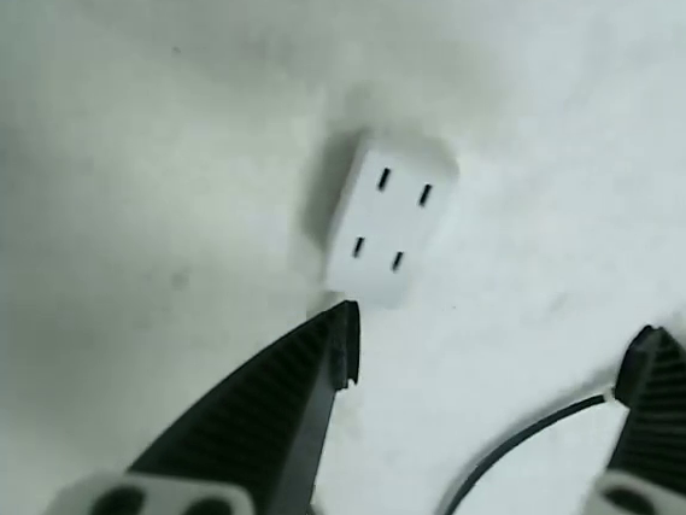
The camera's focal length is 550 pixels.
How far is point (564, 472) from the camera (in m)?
0.23
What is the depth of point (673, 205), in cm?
17.5
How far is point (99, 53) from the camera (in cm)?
16.5
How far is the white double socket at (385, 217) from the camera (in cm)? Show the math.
Actual size ~ 3.3 cm
Edge pixels: (338, 200), (432, 234)
Apparent size = sqrt((432 - 338)**2 + (234 - 200)**2) = 100 px
Distance = focal length * actual size / apparent size = 550 * 3.3 / 100 = 18.1 cm
